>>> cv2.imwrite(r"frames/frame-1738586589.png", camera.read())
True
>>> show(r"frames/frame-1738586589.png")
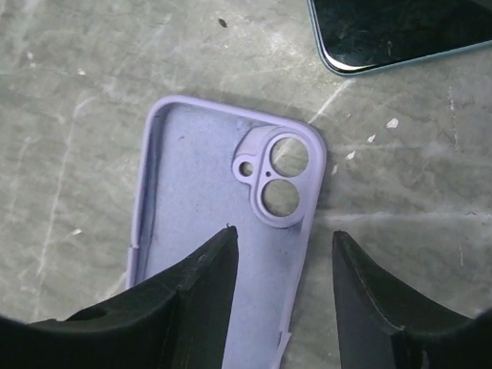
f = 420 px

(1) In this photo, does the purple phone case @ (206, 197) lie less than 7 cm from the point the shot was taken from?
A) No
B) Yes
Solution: A)
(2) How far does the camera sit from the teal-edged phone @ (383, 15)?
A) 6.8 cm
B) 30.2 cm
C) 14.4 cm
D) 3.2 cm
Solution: C)
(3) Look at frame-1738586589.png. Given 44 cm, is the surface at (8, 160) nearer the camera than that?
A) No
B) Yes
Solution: B)
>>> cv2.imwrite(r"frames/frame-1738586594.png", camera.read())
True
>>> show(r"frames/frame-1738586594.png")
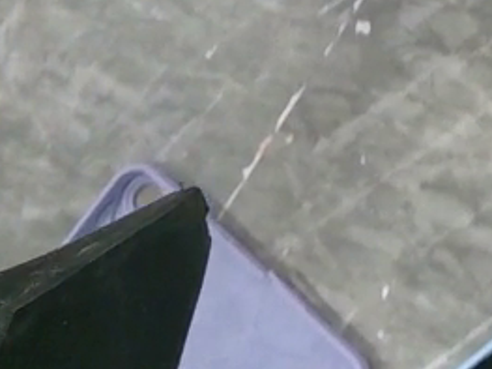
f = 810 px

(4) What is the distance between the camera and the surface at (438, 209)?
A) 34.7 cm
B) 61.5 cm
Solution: A)
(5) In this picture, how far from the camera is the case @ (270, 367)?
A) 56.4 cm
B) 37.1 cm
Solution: B)
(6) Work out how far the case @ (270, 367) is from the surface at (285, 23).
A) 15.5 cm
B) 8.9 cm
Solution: A)
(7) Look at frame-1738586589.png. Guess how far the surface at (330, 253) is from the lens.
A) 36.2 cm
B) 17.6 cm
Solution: B)
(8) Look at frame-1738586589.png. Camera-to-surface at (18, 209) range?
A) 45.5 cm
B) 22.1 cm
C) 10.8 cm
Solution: B)
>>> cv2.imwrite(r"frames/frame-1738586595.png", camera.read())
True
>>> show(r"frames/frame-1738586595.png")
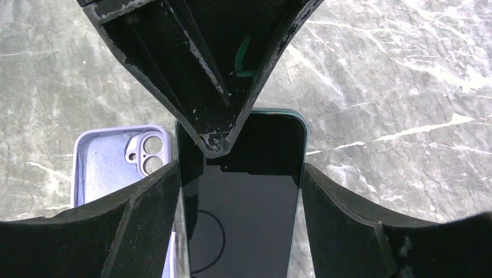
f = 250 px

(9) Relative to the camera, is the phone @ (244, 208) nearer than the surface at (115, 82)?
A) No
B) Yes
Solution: B)
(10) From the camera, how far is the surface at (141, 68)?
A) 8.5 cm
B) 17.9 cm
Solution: A)
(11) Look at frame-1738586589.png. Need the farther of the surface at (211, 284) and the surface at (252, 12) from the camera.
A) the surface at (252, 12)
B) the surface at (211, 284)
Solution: A)
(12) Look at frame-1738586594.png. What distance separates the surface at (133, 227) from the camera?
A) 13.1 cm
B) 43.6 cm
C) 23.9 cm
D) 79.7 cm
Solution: A)
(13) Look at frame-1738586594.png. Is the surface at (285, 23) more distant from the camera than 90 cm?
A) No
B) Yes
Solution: A)
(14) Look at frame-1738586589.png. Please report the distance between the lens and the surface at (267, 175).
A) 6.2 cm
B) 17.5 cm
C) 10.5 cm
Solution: B)
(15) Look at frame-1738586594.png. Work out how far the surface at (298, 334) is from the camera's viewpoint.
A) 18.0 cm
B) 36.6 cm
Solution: B)
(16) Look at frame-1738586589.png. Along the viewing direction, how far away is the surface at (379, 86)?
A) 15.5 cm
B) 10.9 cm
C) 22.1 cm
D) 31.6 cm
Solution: A)
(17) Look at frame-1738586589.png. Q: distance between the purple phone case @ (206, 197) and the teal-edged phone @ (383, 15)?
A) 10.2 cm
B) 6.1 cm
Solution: A)
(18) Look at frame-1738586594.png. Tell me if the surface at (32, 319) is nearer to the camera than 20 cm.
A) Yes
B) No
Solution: A)
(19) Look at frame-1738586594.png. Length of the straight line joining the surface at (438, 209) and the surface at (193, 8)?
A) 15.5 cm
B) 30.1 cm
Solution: A)
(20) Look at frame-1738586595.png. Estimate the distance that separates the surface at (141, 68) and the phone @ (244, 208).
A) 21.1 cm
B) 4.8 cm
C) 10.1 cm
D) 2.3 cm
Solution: C)
